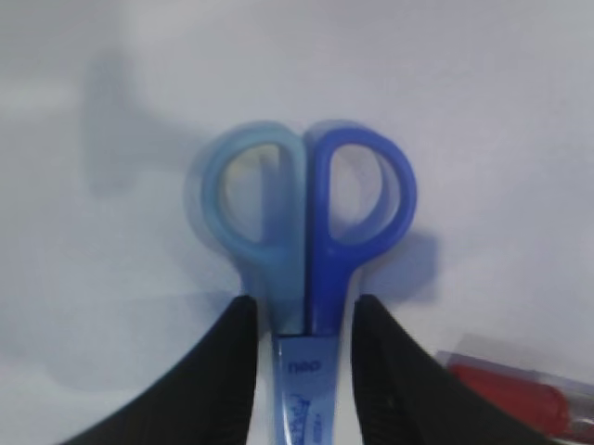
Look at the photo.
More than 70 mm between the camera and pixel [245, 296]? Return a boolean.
true
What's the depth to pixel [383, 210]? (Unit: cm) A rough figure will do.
It's about 12 cm away.
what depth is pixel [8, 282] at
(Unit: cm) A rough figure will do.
12 cm.
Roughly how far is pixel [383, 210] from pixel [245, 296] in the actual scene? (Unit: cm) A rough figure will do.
Around 4 cm.
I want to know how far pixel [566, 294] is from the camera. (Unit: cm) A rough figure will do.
Looks like 13 cm.
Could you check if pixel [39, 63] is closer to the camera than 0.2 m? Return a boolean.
true
